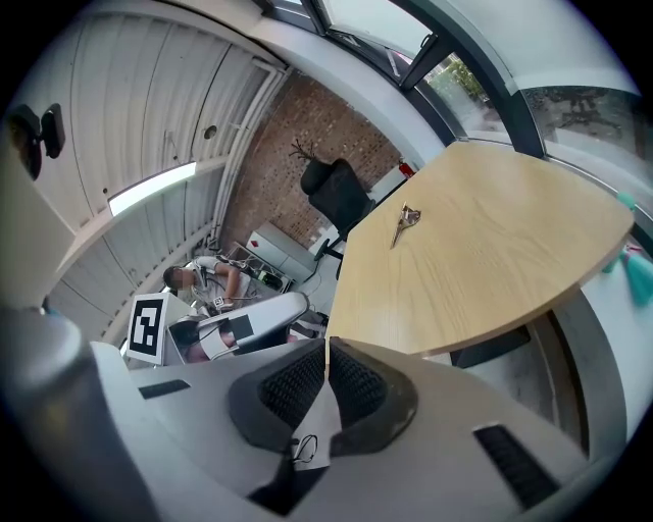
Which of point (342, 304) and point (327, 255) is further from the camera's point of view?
point (327, 255)

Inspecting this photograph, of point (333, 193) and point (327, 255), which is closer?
point (333, 193)

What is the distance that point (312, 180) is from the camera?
1145mm

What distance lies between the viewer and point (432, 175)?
1.348ft

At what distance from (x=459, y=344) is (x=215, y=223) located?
4.219 meters

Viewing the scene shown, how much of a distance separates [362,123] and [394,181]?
41.68 inches

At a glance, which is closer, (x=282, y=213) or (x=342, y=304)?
(x=342, y=304)

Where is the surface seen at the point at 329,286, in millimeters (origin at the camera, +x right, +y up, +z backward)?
(18, -419, -2410)

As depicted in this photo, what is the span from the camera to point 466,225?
0.224 metres

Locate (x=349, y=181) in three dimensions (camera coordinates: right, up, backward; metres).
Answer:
(0.157, 0.573, -1.053)

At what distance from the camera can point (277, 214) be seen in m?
3.164

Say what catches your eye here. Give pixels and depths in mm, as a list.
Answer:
- metal clip (405, 222): 385 mm
- black office chair (336, 197): 1188 mm
- brick wall (305, 126): 2008 mm

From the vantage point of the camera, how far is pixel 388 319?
266 millimetres

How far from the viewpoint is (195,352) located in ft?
0.340

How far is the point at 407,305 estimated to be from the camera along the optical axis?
251 mm

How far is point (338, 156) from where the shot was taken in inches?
88.87

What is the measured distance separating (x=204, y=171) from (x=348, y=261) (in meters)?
2.943

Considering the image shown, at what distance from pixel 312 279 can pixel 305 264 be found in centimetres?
37.9
